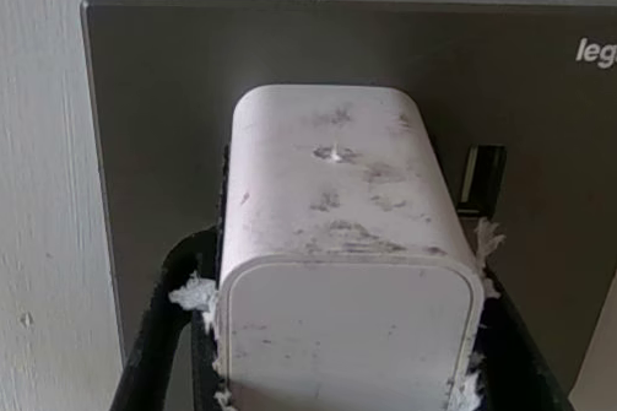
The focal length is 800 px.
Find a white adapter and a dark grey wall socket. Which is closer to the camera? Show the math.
White adapter: at (346, 319), depth ≈ 9.3 cm
Dark grey wall socket: at (537, 76), depth ≈ 11.5 cm
Compare the depths: 9.3 < 11.5
Closer to the camera: white adapter
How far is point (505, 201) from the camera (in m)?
0.128
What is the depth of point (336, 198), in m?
0.096
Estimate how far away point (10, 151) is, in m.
0.133
